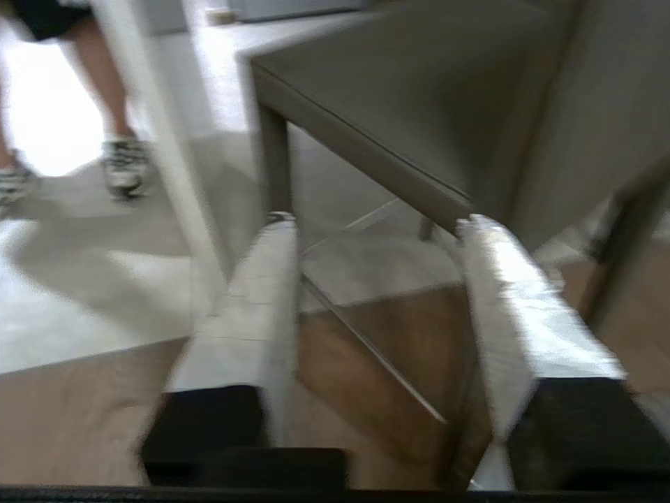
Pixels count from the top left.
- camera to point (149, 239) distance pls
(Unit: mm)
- 1147 mm
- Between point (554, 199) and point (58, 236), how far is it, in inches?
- 47.7 in
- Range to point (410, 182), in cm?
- 40.1 cm
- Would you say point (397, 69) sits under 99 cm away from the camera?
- Yes
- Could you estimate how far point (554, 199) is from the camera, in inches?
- 12.5 in
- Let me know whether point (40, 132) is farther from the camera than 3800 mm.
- No
